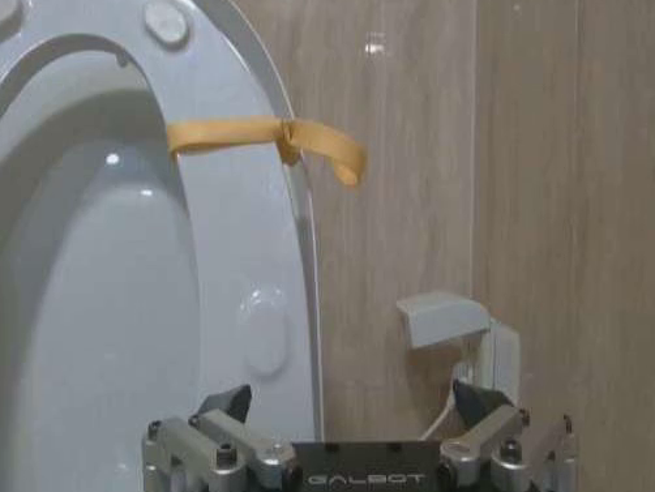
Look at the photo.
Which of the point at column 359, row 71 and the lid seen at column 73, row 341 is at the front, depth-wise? That would be the lid seen at column 73, row 341.
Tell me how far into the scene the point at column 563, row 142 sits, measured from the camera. Its depth is about 44.5cm.
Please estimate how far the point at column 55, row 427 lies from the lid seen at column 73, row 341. 5.5cm
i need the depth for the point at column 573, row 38 42.8cm from the camera.
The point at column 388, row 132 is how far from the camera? 56.8cm.
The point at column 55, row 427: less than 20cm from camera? No
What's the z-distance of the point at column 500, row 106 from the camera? About 57.9cm.
